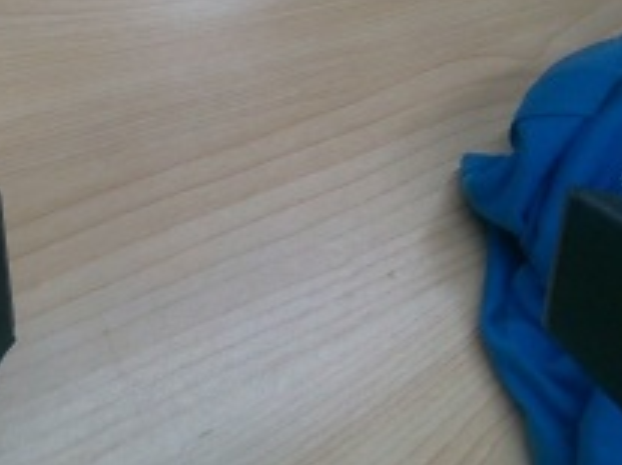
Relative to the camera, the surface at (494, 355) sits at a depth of 21.2 centimeters.
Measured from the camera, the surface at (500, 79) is 28.7 centimeters away.
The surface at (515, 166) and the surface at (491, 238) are 2.9 centimeters apart.
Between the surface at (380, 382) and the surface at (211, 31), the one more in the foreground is the surface at (380, 382).
